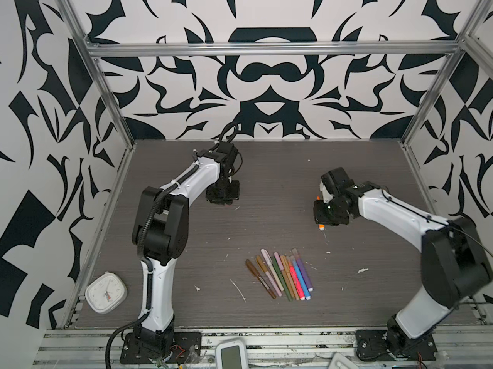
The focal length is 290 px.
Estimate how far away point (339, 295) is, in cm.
83.0
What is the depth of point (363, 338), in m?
0.758
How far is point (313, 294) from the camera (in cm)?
83.4
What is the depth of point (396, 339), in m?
0.659
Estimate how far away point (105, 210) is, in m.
1.083
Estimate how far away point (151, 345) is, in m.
0.647
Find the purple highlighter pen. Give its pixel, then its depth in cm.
(296, 256), 89.8 cm
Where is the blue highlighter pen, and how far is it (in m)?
(307, 297), 0.824 m
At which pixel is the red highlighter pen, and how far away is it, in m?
(290, 265), 0.882 m
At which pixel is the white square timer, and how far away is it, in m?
(106, 293), 0.808 m
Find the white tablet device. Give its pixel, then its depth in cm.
(234, 367), 68.7 cm
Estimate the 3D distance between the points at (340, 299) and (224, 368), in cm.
35.8
